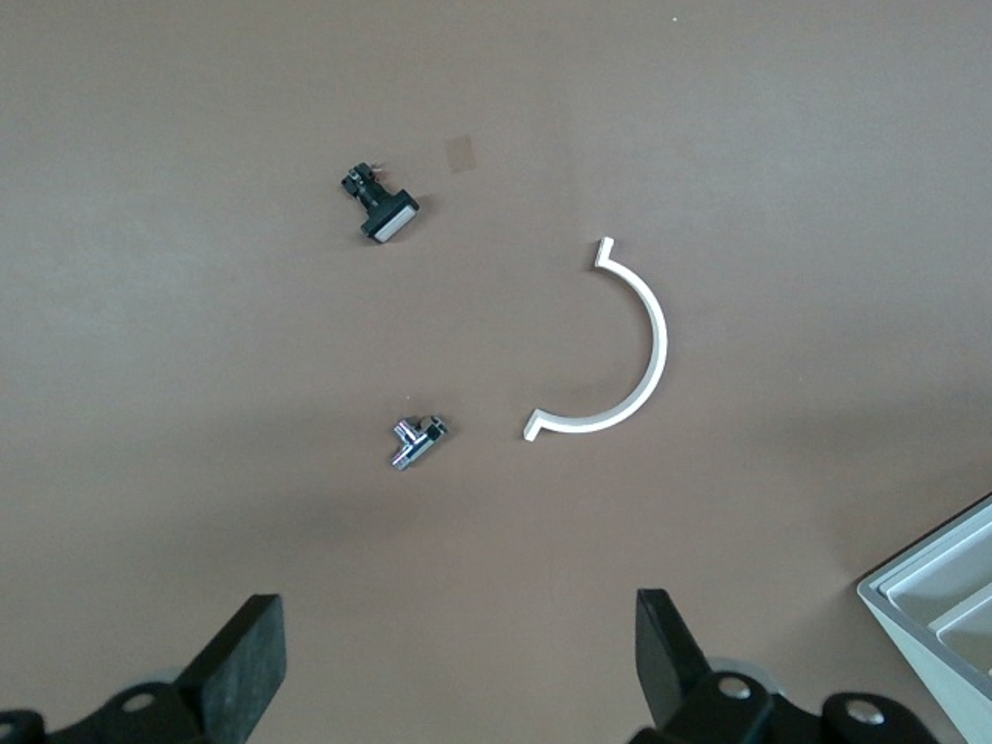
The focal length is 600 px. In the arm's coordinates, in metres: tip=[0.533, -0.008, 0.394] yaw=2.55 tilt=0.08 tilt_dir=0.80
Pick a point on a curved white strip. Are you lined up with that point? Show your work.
Curved white strip: at (543, 419)
Where the gripper would land: (496, 372)
Offset right in the picture ≈ 0.043 m
Offset up in the picture ≈ -0.040 m
Picture right, in the arm's axes = (cos(yaw), sin(yaw)) = (cos(2.55), sin(2.55)) = (-0.830, 0.558)
Picture up, in the arm's axes = (-sin(yaw), cos(yaw)) = (-0.558, -0.830)
Move = offset right · picture right + offset up · picture up = 0.043 · (-0.830, 0.558) + (-0.040) · (-0.558, -0.830) = (-0.013, 0.057) m
Target = tip + move = (0.533, -0.008) + (-0.013, 0.057) = (0.520, 0.049) m
Distance to move = √((-0.013)² + 0.057²) = 0.058 m
Lined up (within 0.02 m)? 0.058 ≥ 0.02, so no
